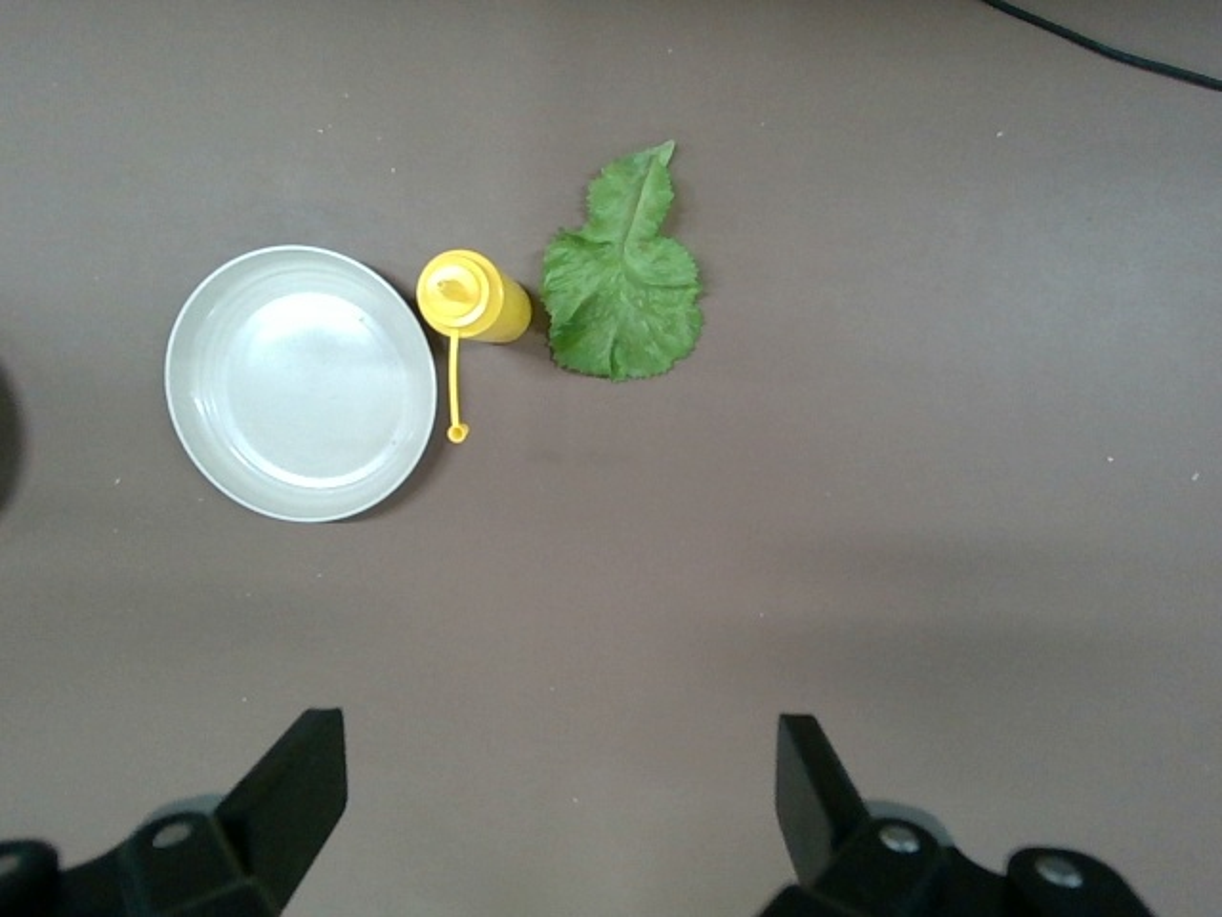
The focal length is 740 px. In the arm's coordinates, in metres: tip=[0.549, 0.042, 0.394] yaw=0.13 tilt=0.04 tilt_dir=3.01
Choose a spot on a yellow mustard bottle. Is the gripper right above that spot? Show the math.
Yellow mustard bottle: pixel (468, 300)
Where the gripper would land: (615, 484)
Gap right in the picture ≈ -0.072 m
Gap up in the picture ≈ 0.120 m
Picture right, in the arm's axes = (cos(yaw), sin(yaw)) = (cos(0.13), sin(0.13)) = (0.992, 0.130)
Picture up, in the arm's axes = (-sin(yaw), cos(yaw)) = (-0.130, 0.992)
Move = gap right × picture right + gap up × picture up = -0.072 × (0.992, 0.130) + 0.120 × (-0.130, 0.992) = (-0.087, 0.110) m
Goal = tip + move = (0.549, 0.042) + (-0.087, 0.110) = (0.462, 0.152) m
Length of the move = √((-0.087)² + 0.110²) = 0.140 m
Lined up (within 0.02 m)? 0.140 ≥ 0.02, so no
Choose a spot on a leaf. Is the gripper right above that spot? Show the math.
Leaf: pixel (621, 285)
Where the gripper would land: (615, 484)
Gap right in the picture ≈ 0.007 m
Gap up in the picture ≈ 0.145 m
Picture right, in the arm's axes = (cos(yaw), sin(yaw)) = (cos(0.13), sin(0.13)) = (0.992, 0.130)
Picture up, in the arm's axes = (-sin(yaw), cos(yaw)) = (-0.130, 0.992)
Move = gap right × picture right + gap up × picture up = 0.007 × (0.992, 0.130) + 0.145 × (-0.130, 0.992) = (-0.012, 0.145) m
Goal = tip + move = (0.549, 0.042) + (-0.012, 0.145) = (0.537, 0.187) m
Length of the move = √((-0.012)² + 0.145²) = 0.145 m
Lined up (within 0.02 m)? 0.145 ≥ 0.02, so no
